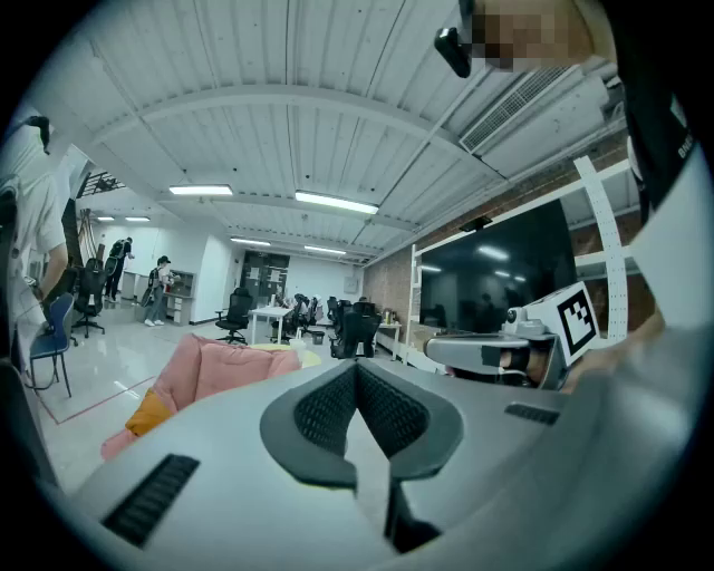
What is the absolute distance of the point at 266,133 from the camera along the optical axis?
4.592ft

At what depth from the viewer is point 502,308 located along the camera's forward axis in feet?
2.663

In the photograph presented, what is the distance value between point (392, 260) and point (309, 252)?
8.103ft

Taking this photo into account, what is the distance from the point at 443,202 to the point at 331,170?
1.837 meters

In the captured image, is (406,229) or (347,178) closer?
(347,178)

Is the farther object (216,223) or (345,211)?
(216,223)

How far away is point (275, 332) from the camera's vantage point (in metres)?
3.308

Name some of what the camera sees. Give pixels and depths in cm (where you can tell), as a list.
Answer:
- chair (222,365): 61.2 cm
- cushion (146,413)

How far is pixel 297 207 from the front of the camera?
2785 mm

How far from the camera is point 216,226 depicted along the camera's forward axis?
361.2 centimetres

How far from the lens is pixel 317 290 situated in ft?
16.380

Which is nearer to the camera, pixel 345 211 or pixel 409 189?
pixel 409 189

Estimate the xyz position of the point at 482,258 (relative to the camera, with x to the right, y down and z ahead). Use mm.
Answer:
(900, -150, 995)

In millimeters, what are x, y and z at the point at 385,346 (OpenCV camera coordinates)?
(743, 1535, 3663)

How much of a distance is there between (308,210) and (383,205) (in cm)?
134.3

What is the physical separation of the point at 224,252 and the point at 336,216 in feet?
11.463

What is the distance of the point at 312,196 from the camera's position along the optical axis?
6.850ft

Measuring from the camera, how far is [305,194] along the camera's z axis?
80.66 inches
